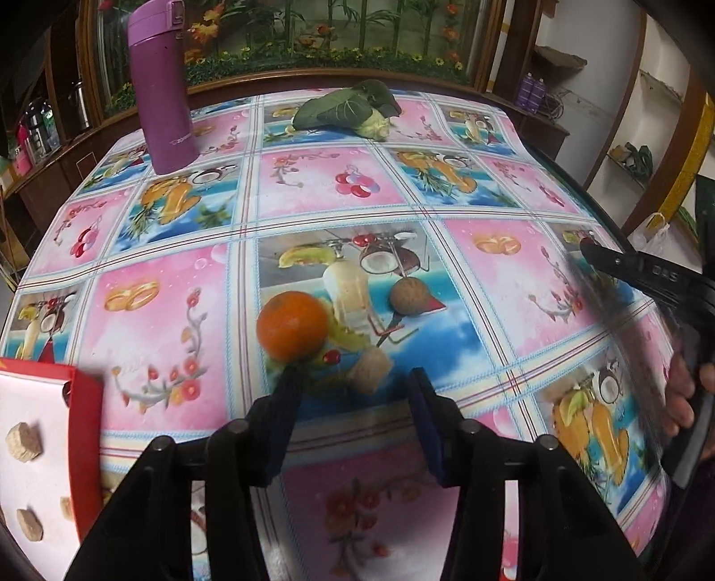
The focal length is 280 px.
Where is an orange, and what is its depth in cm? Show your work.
Location: (291, 325)
Endpoints: (286, 291), (298, 362)
Span in pixels = sqrt((298 - 286)^2 + (362 - 291)^2) = 72 px
True span ≈ 3.3 cm
Depth = focal length * true span / span in pixels = 280 * 3.3 / 72 = 12.8 cm
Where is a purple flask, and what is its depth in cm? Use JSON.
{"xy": [165, 105], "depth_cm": 18.4}
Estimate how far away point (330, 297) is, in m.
0.163
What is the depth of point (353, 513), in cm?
9.7
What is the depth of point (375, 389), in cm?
13.3
